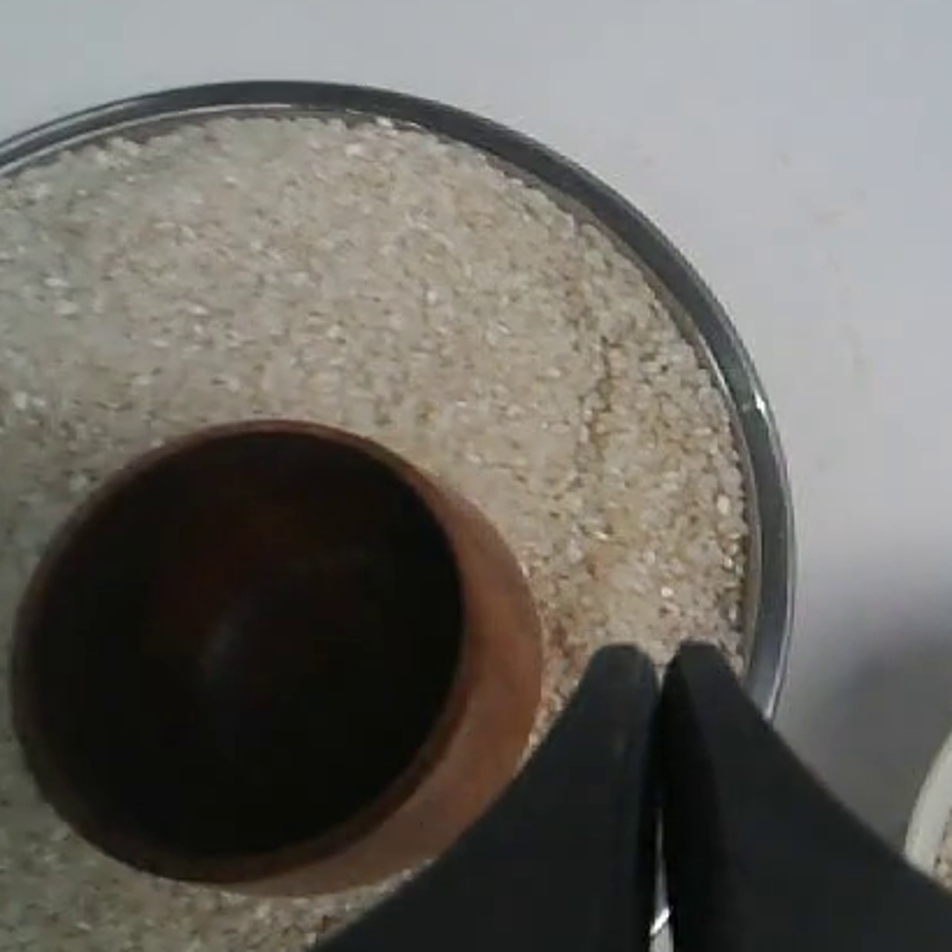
Input: How wide does the hand have to open to take the bowl at [275, 681]? Tell me briefly.
Output: I'd say 91 mm.
